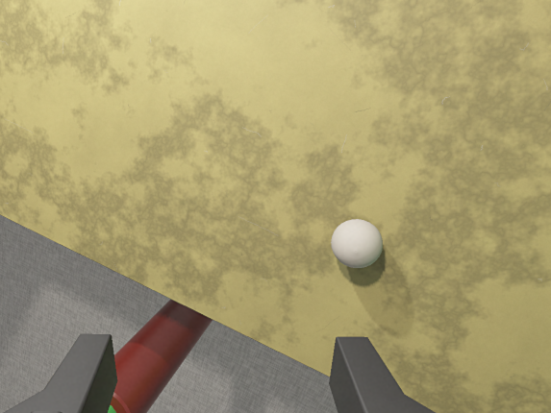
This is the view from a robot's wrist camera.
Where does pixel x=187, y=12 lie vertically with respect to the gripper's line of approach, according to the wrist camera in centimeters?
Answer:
10.2 cm up
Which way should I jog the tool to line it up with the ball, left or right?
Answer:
right
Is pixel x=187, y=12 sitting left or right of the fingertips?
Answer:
left
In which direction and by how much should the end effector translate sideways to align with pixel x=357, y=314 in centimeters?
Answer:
13.0 cm right
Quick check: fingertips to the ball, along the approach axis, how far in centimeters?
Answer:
21.3 cm
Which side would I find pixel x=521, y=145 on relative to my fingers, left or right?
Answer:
right
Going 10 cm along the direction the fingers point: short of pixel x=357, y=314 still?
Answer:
yes
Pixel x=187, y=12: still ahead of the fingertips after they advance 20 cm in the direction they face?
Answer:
yes
